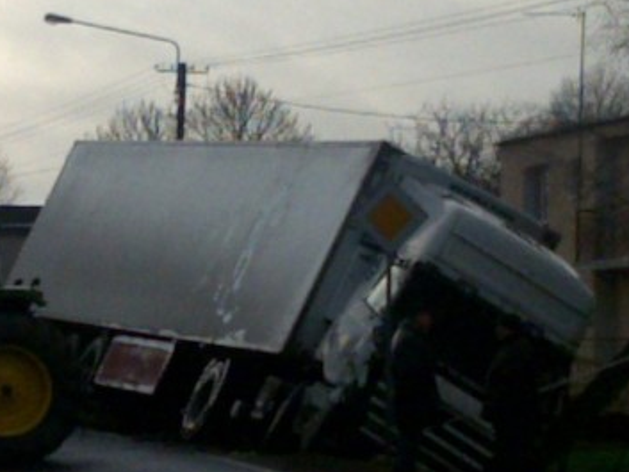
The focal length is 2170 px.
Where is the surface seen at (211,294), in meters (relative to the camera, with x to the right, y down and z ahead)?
(-1.30, 0.74, 27.41)

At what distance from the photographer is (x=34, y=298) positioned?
22457 mm

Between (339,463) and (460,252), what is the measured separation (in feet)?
8.74

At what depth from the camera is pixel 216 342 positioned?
26.8 metres

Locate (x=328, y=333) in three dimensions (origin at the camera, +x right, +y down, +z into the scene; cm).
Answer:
(16, 112, 2501)

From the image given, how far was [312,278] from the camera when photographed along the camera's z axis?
25081mm

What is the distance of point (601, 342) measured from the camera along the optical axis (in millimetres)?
49622

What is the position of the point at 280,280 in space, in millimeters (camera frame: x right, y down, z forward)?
(-399, 526, 25739)

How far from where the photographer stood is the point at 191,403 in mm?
27385

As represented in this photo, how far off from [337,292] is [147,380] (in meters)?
3.93

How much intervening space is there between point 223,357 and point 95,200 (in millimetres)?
5887

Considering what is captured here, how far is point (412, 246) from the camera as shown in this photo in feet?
79.1

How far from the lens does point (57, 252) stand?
107 feet

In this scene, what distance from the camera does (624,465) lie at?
33371 millimetres

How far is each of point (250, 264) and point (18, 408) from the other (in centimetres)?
530

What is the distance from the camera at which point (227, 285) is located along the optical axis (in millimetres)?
27060
